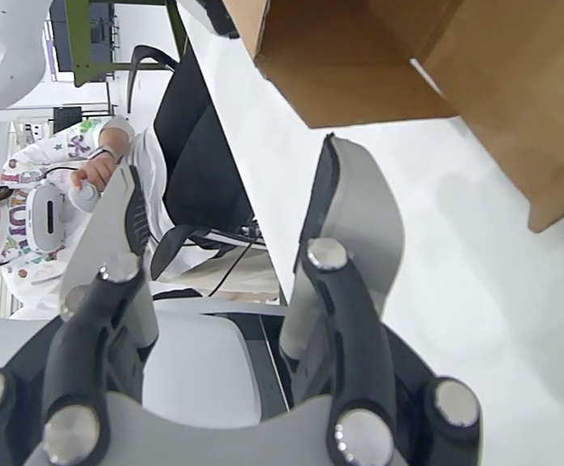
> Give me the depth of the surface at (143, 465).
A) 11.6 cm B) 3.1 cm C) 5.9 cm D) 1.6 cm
C
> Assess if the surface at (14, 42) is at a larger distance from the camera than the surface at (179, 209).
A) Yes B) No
B
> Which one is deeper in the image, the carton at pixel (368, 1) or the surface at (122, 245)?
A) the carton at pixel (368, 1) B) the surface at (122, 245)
A
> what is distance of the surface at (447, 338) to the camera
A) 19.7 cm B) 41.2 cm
A
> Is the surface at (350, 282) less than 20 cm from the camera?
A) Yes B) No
A
